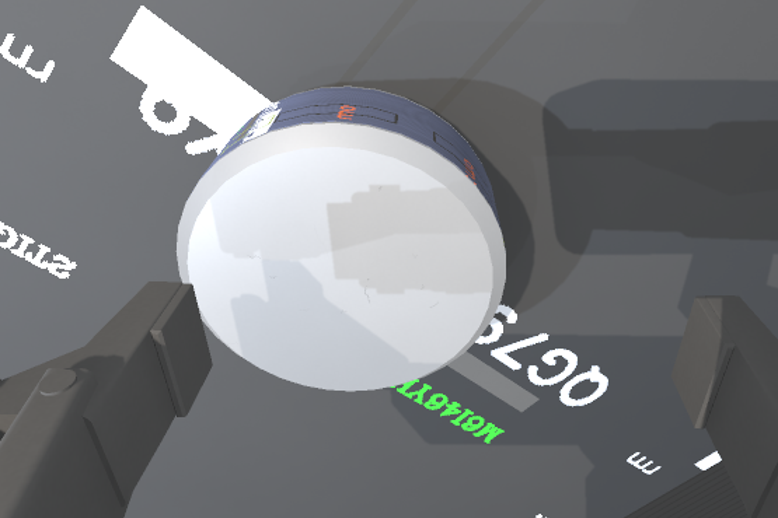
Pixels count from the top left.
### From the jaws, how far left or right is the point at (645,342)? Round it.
Just about 3 in right.

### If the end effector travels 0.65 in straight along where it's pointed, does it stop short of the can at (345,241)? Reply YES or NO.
YES

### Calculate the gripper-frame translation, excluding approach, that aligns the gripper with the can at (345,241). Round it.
That's 1 in left and 0 in up.

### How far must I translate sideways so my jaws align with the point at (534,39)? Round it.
1 in right, approximately.

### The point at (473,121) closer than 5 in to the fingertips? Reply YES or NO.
YES

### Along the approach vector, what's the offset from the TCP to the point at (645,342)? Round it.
Roughly 3 in ahead of the tips.

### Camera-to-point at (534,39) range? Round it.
About 6 in.

